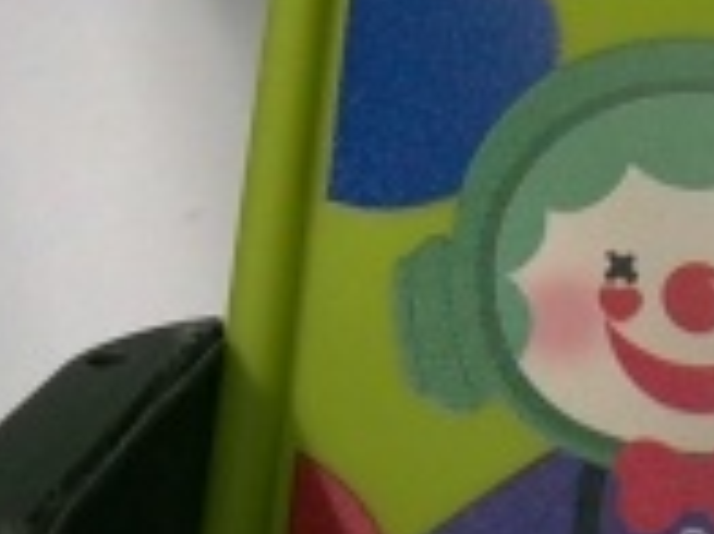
Q1. Distance between the spot at x=138, y=482 and the spot at x=553, y=487 please
(in cm) Return JSON.
A1. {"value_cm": 2.7}

Q2. Which is at a greater distance from the camera, the spot at x=367, y=19 or the spot at x=138, y=482? Return JSON.
A2. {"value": "spot at x=367, y=19"}

Q3. Out of the spot at x=553, y=487 and the spot at x=193, y=46, which is closer in? Return JSON.
A3. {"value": "spot at x=553, y=487"}

Q4. Report the point-to-point distance between the spot at x=193, y=46 and the spot at x=367, y=19. (in cm) Return JSON.
A4. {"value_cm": 11.7}

